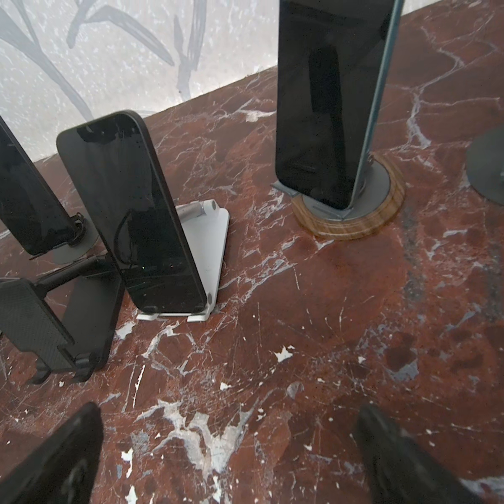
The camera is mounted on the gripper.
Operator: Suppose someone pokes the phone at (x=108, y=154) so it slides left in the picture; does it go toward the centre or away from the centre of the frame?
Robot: away from the centre
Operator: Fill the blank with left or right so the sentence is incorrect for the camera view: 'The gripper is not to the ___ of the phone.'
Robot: right
